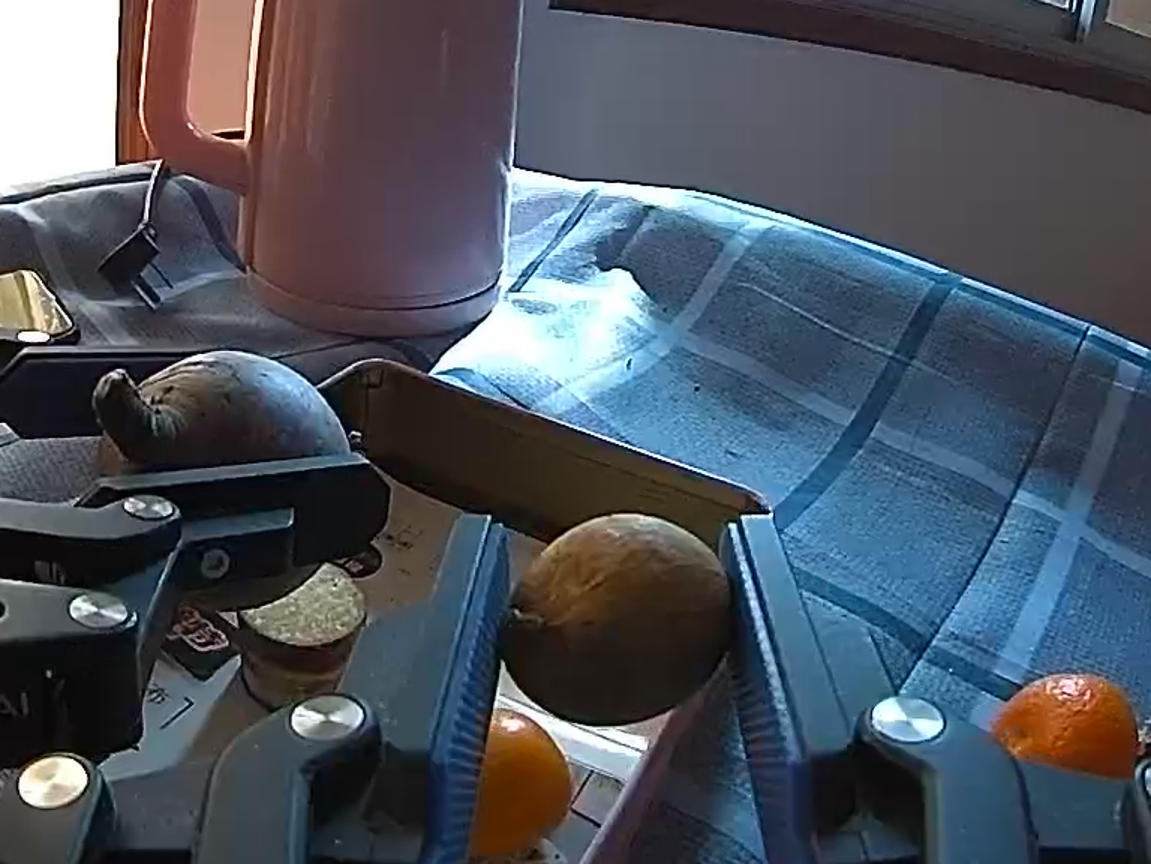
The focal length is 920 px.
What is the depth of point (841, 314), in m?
0.435
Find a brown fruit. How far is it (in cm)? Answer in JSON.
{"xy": [224, 405], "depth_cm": 14.9}
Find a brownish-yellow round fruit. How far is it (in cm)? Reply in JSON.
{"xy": [615, 629], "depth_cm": 10.0}
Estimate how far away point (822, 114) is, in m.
1.387
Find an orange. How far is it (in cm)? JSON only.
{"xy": [1073, 723], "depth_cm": 19.8}
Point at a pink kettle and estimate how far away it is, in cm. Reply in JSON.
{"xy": [366, 168], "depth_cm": 40.9}
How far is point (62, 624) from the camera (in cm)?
8.3
